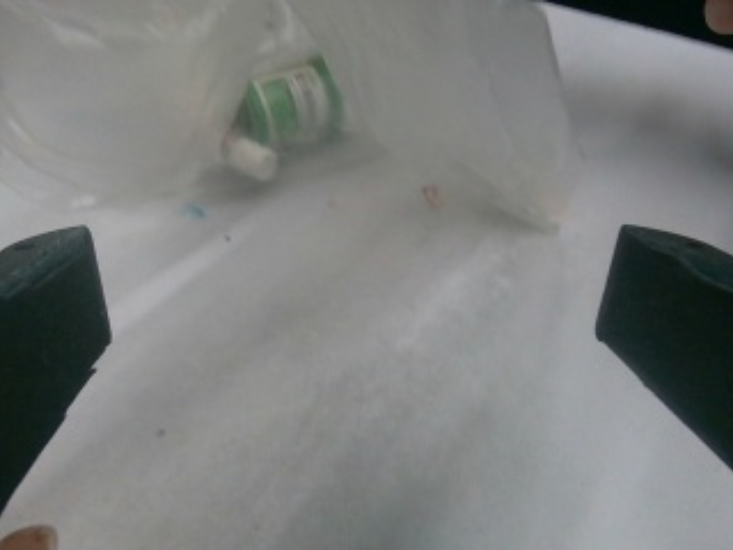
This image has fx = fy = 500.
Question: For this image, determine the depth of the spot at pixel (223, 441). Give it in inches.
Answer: ~5.8 in

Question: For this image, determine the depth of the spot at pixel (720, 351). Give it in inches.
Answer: ~2.8 in

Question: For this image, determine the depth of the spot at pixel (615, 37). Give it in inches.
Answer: ~13.6 in

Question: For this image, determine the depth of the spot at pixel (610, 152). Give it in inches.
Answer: ~10.2 in

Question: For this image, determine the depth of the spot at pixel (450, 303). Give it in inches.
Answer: ~7.4 in

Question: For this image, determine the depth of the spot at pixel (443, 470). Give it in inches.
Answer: ~5.8 in

